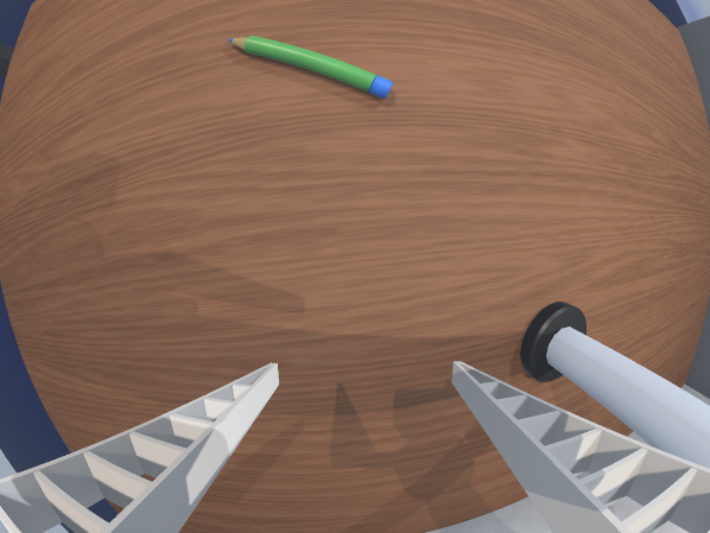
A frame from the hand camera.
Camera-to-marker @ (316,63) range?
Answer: 0.180m
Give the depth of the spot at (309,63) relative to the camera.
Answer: 0.181m
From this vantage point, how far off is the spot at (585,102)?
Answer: 0.215m
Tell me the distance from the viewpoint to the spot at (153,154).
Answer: 0.193m
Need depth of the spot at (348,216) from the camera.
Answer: 0.219m
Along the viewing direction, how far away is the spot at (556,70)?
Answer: 0.207m
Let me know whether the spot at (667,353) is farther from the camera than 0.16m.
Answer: yep
